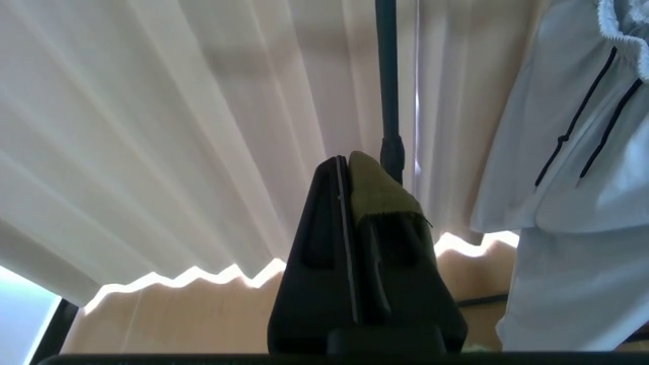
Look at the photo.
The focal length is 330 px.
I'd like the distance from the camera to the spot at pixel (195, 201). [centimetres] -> Roughly 92.2 cm from the viewpoint.
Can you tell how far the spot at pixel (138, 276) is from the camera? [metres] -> Maybe 1.267 m.
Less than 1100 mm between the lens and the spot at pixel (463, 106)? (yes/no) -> Yes.
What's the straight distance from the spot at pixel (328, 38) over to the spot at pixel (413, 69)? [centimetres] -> Somewhere around 18.1 cm.
